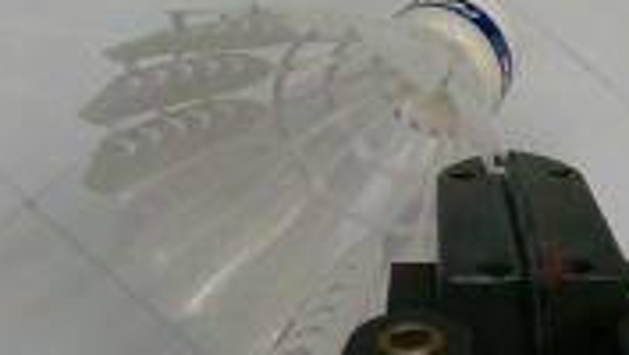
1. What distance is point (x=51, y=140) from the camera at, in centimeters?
18.6 centimeters.
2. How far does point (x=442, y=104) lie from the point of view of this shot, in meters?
0.156 meters.
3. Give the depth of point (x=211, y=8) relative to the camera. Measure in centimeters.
20.2 centimeters.
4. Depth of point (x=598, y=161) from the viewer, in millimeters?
191 millimeters.
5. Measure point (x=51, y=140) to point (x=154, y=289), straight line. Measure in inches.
1.6 inches.
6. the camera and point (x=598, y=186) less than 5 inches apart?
No.
